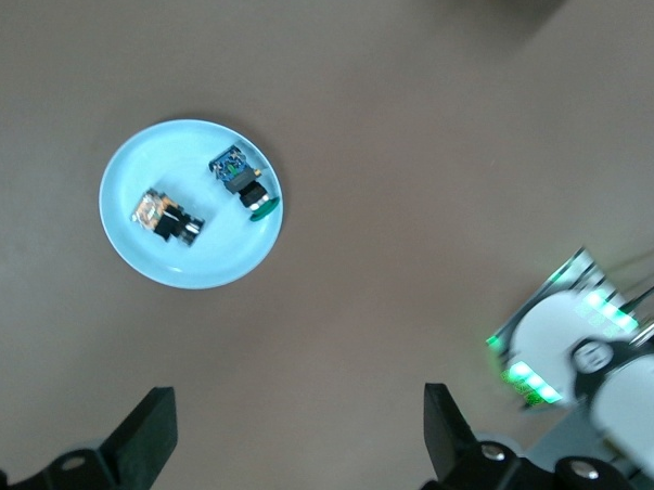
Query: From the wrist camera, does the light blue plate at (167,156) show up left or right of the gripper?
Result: left
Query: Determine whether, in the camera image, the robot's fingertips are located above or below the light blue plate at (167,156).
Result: below
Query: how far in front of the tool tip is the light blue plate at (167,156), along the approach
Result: 27.9 cm
